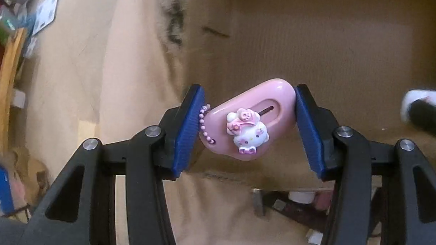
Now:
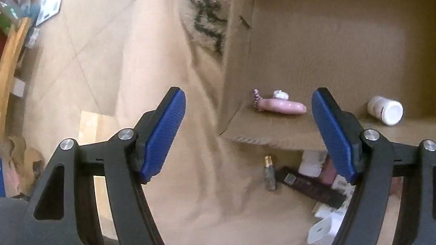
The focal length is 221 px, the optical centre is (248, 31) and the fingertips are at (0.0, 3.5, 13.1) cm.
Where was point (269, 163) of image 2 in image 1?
[256, 190]
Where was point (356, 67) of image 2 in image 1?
[356, 74]
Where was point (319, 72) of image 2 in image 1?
[311, 81]
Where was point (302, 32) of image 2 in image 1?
[290, 36]
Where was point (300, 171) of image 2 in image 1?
[290, 198]
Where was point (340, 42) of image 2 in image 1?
[335, 45]
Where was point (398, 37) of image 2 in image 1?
[404, 36]
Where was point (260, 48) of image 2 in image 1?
[242, 58]
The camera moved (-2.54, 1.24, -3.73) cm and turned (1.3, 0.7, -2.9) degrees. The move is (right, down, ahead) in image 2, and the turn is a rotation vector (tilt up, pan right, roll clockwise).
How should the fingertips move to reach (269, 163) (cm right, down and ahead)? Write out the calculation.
In image 1: (256, 190)
Lens distortion: too large to triangulate
Estimated depth ≈ 21.1 cm
Right of the camera ≈ 2.3 cm
Down from the camera ≈ 14.5 cm
From the fingertips = (right, down, depth) - fingertips = (2.3, 14.5, 21.1) - (0.0, 3.5, 13.1) = (2.3, 11.0, 8.0) cm
Is that point where the fingertips would close? no
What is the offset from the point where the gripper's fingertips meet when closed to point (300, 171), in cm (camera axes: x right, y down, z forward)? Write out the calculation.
In image 1: (290, 198)
Lens distortion: too large to triangulate
Estimated depth ≈ 19.6 cm
Right of the camera ≈ 5.5 cm
Down from the camera ≈ 14.9 cm
From the fingertips = (right, down, depth) - fingertips = (5.5, 14.9, 19.6) - (0.0, 3.5, 13.1) = (5.5, 11.4, 6.5) cm
Is that point where the fingertips would close? no
